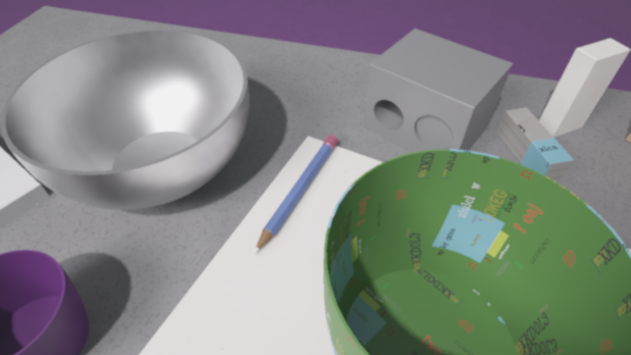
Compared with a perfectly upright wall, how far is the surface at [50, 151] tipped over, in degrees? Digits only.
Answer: 30
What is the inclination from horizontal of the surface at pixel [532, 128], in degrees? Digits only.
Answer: 0
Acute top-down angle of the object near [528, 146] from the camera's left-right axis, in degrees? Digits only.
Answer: 77
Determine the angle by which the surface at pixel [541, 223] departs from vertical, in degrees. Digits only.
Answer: 2
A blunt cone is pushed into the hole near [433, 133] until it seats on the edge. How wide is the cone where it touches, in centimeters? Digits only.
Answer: 3
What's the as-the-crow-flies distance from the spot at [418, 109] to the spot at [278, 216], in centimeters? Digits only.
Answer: 12
